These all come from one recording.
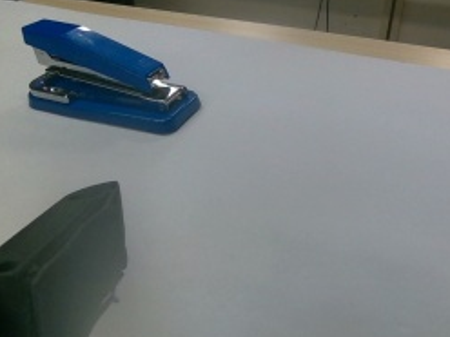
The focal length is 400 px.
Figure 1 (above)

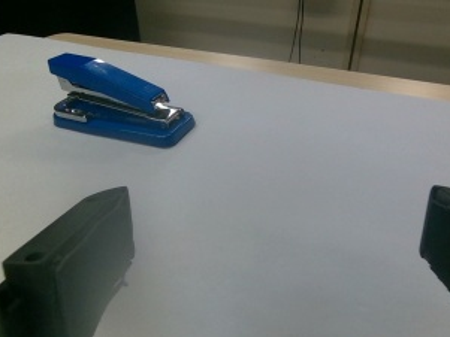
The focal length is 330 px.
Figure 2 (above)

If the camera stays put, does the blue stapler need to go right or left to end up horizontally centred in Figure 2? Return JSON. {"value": "right"}
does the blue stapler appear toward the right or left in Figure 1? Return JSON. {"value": "left"}
